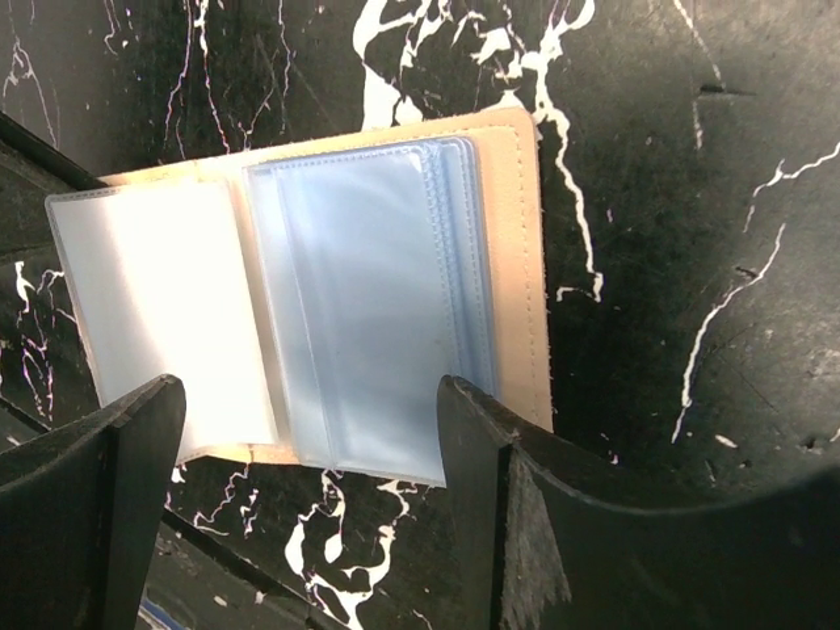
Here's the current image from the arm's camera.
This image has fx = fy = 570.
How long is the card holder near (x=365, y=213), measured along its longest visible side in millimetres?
Maybe 94mm.

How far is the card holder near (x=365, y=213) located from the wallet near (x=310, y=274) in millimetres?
roughly 26mm

